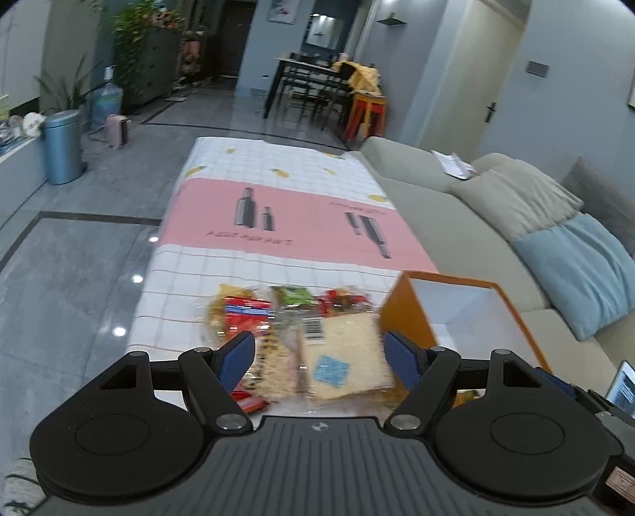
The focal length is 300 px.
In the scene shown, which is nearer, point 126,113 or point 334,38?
point 126,113

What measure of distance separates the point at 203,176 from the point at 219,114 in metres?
2.558

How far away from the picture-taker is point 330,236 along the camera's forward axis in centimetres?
63.6

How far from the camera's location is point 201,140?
36.64 inches

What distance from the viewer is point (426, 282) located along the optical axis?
16.73 inches

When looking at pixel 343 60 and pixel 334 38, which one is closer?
pixel 343 60

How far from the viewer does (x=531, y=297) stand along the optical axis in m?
0.678

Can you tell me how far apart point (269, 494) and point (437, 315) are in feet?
1.628

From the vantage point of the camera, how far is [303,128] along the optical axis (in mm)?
3067

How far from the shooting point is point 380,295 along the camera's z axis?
1.743 ft

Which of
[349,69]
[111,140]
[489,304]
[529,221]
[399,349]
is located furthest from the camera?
[349,69]

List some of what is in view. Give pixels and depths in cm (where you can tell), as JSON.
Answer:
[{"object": "red pack", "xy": [341, 295], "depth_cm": 43.2}, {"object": "green pack", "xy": [295, 293], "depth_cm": 43.7}, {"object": "grey sofa", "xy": [456, 230], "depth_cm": 86.4}, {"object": "red-labelled bag", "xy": [244, 311], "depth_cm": 36.7}, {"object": "screen", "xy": [623, 387]}, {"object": "orange box", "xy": [401, 301], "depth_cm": 39.7}]

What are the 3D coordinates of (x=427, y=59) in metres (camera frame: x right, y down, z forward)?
(0.950, -1.827, 2.027)

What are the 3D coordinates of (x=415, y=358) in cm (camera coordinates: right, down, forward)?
(3.6, 3.5, 10.2)

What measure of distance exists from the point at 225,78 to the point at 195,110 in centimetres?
252.7

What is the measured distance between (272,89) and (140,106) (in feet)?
4.866

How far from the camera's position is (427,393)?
7.1 centimetres

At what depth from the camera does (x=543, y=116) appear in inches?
43.36
